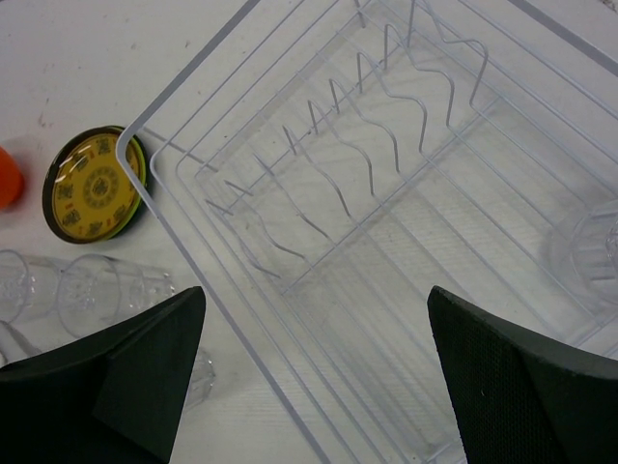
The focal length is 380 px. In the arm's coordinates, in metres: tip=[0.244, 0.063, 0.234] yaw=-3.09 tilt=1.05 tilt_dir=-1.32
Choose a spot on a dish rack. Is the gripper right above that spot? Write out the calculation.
Dish rack: pixel (384, 164)
Where the gripper would land: (393, 289)
Gap right in the picture ~ -0.005 m
Gap up in the picture ~ 0.122 m
Picture right, in the arm's axes = (cos(yaw), sin(yaw)) = (cos(-3.09), sin(-3.09)) = (-0.999, -0.052)
Picture up, in the arm's axes = (-sin(yaw), cos(yaw)) = (0.052, -0.999)
Move = gap right * picture right + gap up * picture up = -0.005 * (-0.999, -0.052) + 0.122 * (0.052, -0.999) = (0.011, -0.122) m
New position = tip + move = (0.244, 0.063) + (0.011, -0.122) = (0.255, -0.059) m
Distance to move = sqrt(0.011**2 + (-0.122)**2) = 0.122 m
Lined up (within 0.02 m)? 0.122 >= 0.02, so no
